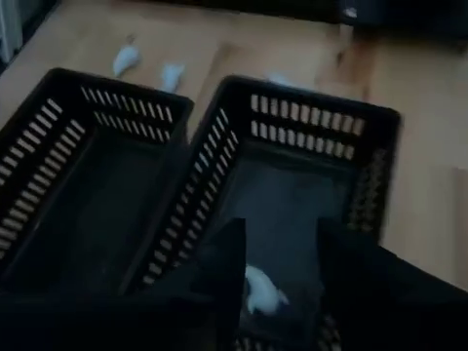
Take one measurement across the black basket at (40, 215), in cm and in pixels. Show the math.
Real size: about 15.1 cm
Edges: (12, 290), (103, 78)
Size in pixels = sqrt((103 - 12)^2 + (290 - 78)^2) = 231 px
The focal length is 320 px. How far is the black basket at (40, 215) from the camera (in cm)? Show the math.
Distance = focal length * real size / size in pixels = 320 * 15.1 / 231 = 20.9 cm
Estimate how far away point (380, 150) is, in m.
0.190
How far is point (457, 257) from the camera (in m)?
0.198
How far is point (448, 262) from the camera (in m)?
0.197
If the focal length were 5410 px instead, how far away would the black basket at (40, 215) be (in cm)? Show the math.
Distance = focal length * real size / size in pixels = 5410 * 15.1 / 231 = 353.6 cm
